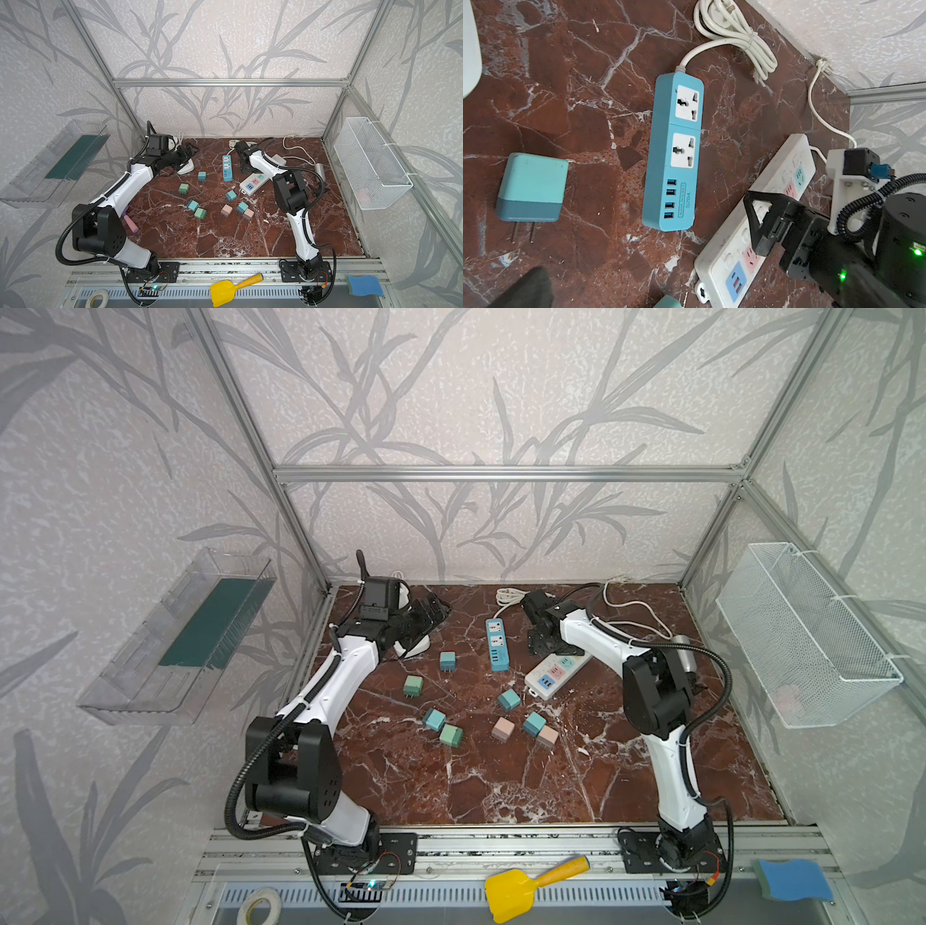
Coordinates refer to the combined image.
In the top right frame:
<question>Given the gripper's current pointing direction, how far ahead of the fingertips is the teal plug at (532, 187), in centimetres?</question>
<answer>That'd be 11.6 centimetres.</answer>
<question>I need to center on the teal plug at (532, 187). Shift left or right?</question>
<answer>Left, no doubt.</answer>
